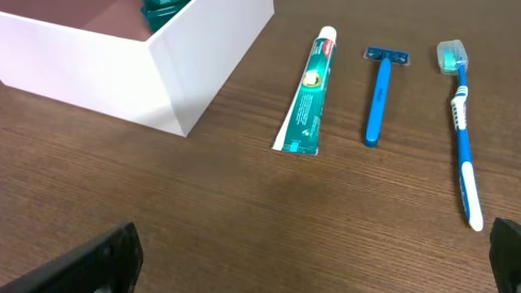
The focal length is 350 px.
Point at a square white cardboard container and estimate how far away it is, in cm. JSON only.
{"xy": [150, 82], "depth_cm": 23.5}
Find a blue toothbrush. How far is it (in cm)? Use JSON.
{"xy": [453, 58], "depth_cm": 32.6}
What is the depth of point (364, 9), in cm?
40.4
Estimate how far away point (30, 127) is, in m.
0.286
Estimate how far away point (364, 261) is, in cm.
21.4
